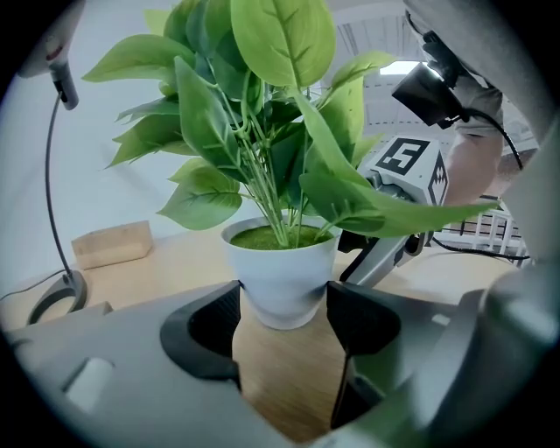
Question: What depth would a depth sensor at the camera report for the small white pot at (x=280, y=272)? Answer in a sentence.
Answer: The small white pot at (x=280, y=272) appears at a camera distance of 3 inches.

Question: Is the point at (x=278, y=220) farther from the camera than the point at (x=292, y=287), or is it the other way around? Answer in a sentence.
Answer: Comparing how far the point at (x=278, y=220) and the point at (x=292, y=287) are from the camera, the farther is the point at (x=278, y=220).

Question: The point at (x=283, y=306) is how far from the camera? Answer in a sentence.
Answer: The point at (x=283, y=306) appears at a camera distance of 3 inches.

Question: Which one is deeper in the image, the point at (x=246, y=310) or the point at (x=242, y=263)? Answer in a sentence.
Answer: Out of the point at (x=242, y=263) and the point at (x=246, y=310), the one further from the camera is the point at (x=246, y=310).

